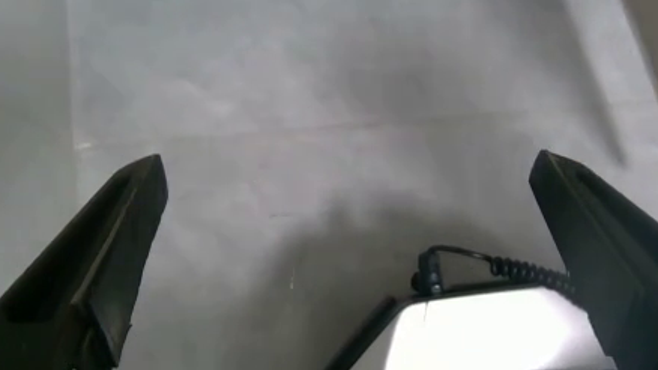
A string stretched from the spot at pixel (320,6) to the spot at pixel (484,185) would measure 39.1 centimetres.
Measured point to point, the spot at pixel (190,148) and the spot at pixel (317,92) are 21.8 centimetres apart.
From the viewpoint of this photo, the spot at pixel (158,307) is 72.2 centimetres away.
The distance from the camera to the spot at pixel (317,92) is 78.8 centimetres.
